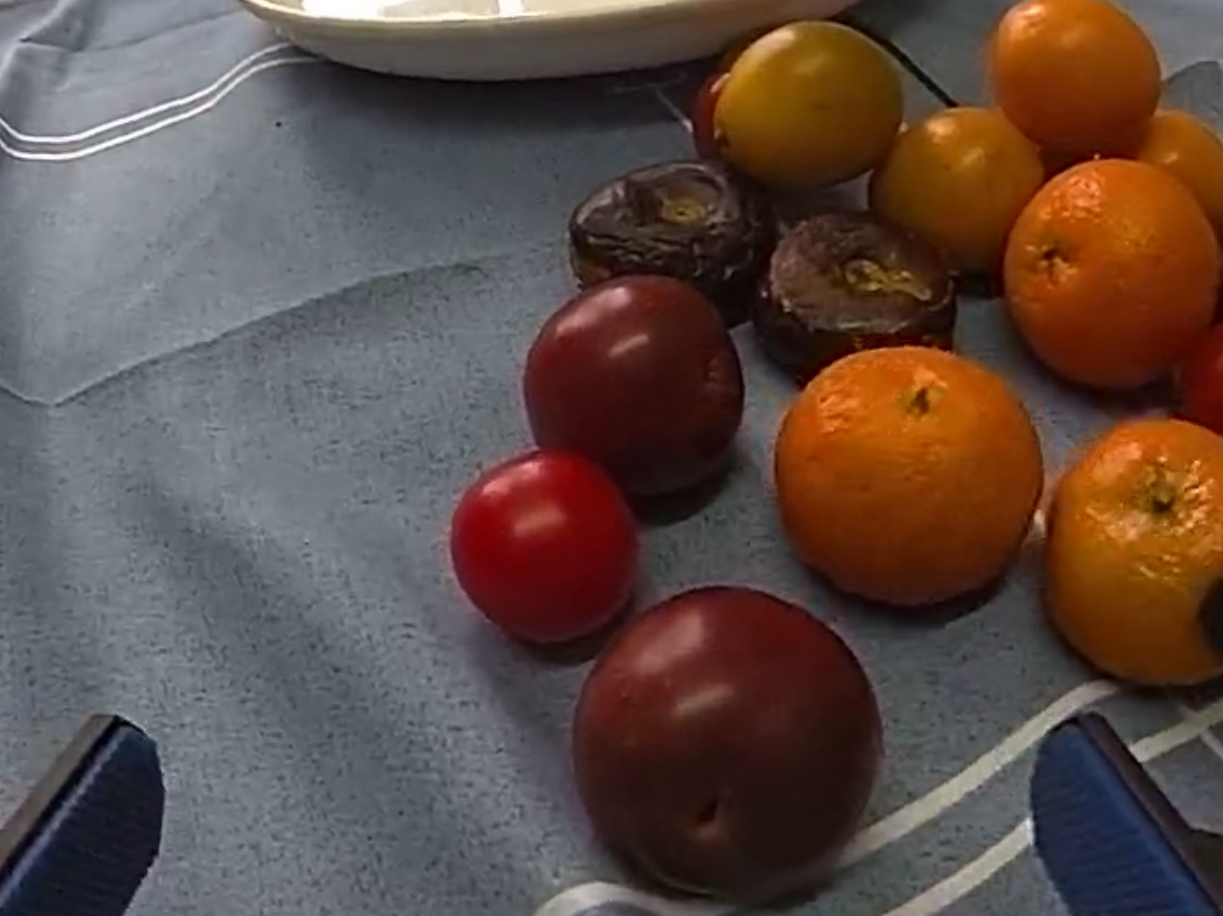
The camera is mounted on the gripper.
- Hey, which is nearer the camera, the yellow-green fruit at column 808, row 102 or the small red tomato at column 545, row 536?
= small red tomato
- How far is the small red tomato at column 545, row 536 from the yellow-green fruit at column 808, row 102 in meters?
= 0.113
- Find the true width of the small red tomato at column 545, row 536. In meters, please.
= 0.029
